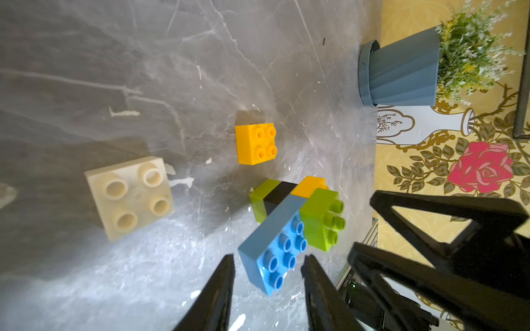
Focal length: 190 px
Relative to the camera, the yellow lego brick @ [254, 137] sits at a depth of 15.1 centimetres.
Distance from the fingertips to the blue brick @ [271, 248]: 2.6 centimetres.
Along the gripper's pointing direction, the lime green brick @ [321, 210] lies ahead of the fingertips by 4.3 centimetres.
